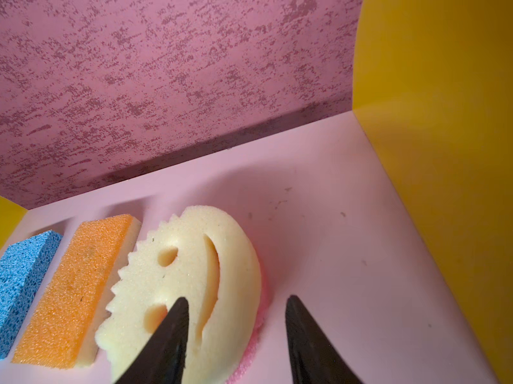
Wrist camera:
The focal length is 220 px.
Which direction, left or right in the image, do you nudge the smiley sponge @ 196,260 to move it farther from the orange sponge @ 56,343?
right
If the smiley sponge @ 196,260 slid steadily leftward across the picture while the orange sponge @ 56,343 stayed put, would their side-to-side gap shrink at first?
yes
